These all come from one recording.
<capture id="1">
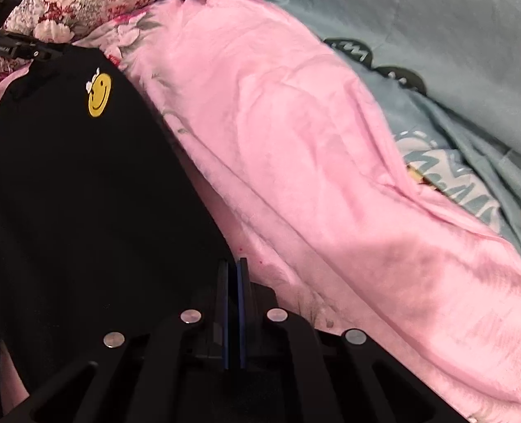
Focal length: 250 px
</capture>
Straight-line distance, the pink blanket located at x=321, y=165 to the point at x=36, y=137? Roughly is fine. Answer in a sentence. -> That's roughly 249 mm.
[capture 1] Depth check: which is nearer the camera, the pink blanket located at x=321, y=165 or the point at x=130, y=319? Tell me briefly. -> The point at x=130, y=319, by the look of it.
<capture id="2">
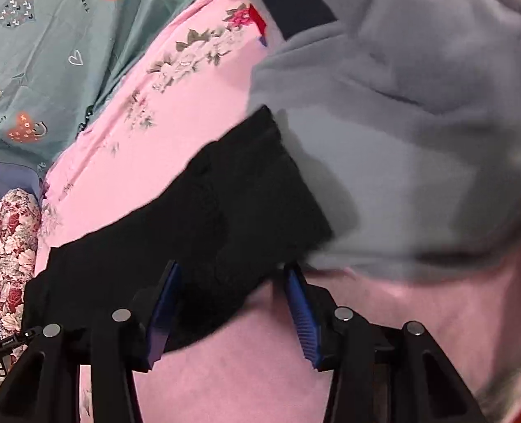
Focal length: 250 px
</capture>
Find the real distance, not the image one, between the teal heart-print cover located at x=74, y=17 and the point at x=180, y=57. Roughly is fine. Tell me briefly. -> 393 mm or so.
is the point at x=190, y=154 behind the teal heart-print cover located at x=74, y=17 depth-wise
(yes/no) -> no
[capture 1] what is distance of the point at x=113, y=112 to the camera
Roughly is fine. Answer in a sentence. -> It's about 168 mm away.
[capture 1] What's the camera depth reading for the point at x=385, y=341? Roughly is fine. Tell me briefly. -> 133 mm or so.
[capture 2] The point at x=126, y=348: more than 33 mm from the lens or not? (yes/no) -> yes
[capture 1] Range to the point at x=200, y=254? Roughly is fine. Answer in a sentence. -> I'd say 140 mm.
